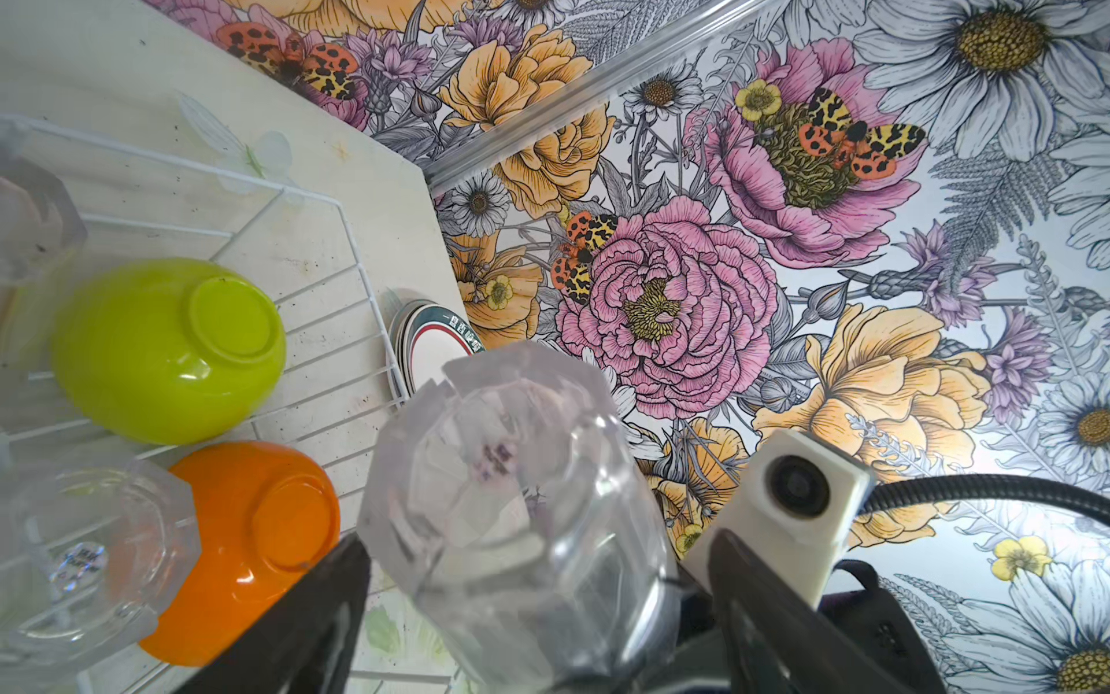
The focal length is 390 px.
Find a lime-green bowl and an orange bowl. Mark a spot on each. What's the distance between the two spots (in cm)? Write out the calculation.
Lime-green bowl: pixel (167, 333), depth ≈ 20.3 cm
Orange bowl: pixel (263, 495), depth ≈ 22.0 cm
Gap in the image plane ≈ 9.3 cm
Depth gap = 22.0 - 20.3 = 1.7 cm
Total distance = √(gap in the image plane² + depth gap²) = √(9.3² + 1.7²) = 9.5 cm
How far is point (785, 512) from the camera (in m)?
0.153
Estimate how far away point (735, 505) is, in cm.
17.0
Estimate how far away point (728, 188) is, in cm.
62.6
